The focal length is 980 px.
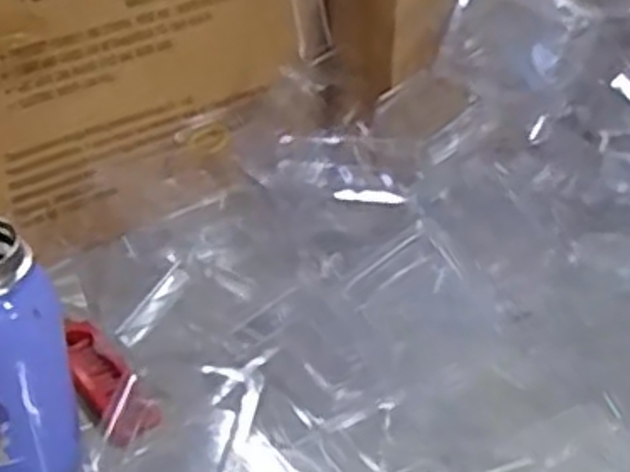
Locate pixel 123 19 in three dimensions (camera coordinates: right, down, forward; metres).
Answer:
(-0.125, -0.141, 0.630)

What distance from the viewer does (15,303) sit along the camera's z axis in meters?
0.435

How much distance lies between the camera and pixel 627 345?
0.571m

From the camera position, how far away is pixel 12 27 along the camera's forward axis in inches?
22.96

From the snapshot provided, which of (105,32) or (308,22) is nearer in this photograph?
(105,32)

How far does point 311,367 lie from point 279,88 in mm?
244

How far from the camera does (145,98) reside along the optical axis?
2.199 ft

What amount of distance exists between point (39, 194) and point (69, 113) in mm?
60

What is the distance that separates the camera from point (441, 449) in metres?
0.522

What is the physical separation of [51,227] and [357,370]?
25.3 centimetres

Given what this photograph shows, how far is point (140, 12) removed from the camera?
0.636 metres

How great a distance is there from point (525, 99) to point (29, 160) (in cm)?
32.5

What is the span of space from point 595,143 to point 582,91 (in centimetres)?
3.5

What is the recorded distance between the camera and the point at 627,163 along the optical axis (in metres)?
0.658

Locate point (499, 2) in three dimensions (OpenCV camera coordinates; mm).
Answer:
(117, -149, 642)

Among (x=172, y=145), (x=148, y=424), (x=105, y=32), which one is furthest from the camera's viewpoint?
(x=172, y=145)

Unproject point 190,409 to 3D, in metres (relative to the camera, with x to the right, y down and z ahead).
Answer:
(-0.067, 0.093, 0.521)

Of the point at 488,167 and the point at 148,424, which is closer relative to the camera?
the point at 148,424

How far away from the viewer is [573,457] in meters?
0.530

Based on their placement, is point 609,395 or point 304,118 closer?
point 609,395

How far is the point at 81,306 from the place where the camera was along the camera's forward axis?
0.618m

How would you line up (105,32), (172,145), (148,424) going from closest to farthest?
(148,424)
(105,32)
(172,145)
